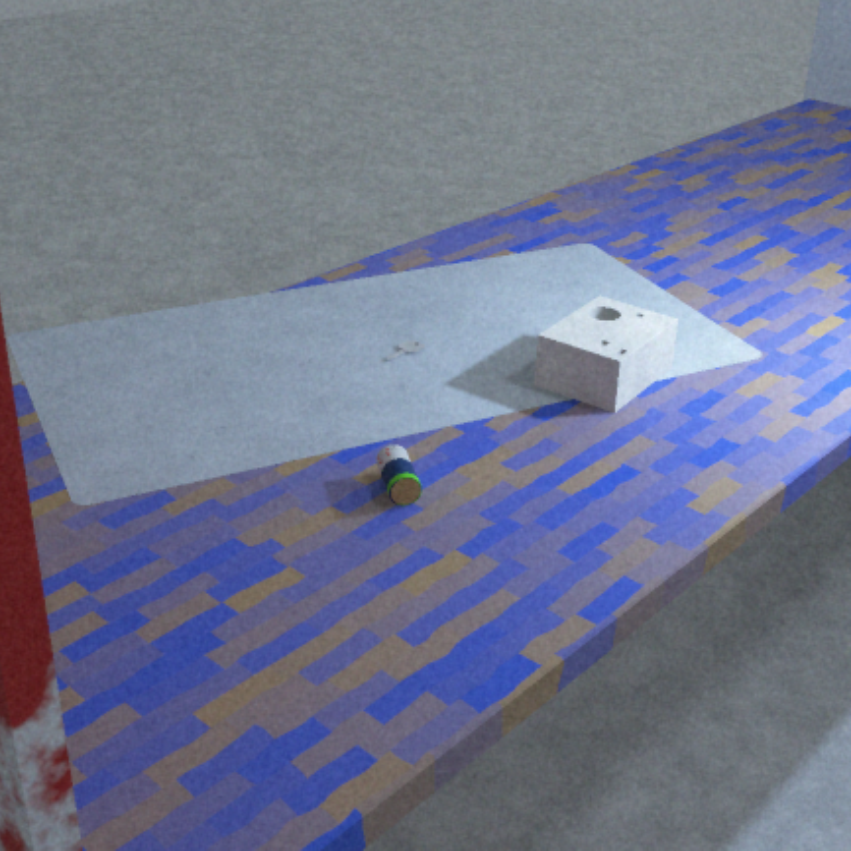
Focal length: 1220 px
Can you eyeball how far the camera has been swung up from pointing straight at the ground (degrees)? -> ~60 deg
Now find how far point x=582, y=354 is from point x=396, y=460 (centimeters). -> ~22.3 centimeters
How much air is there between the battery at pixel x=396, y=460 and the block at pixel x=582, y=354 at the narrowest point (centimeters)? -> ~19.1 centimeters
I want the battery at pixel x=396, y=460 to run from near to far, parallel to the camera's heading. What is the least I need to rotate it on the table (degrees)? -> ~14 deg
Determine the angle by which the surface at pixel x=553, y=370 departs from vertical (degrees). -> ~0 deg
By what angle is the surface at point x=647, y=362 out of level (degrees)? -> ~90 deg
